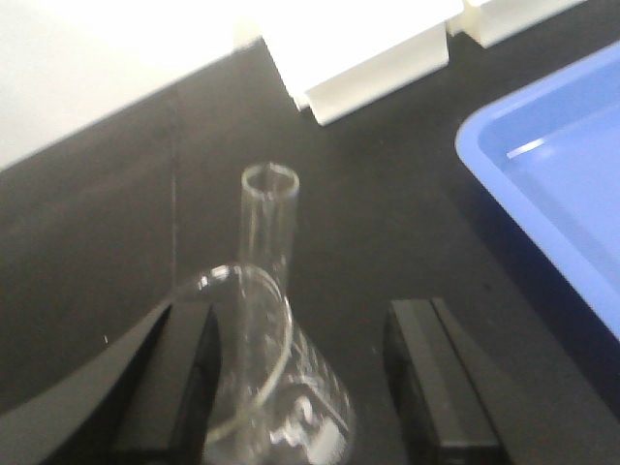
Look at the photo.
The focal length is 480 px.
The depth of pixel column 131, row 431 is 7.7cm.
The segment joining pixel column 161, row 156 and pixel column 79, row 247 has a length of 13.7cm.
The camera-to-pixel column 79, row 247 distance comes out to 49.4cm.
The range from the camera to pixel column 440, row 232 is 31.8cm.
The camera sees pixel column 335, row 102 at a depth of 44.1cm.
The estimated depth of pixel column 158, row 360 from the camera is 9.3cm.
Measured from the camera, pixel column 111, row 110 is 68.6cm away.
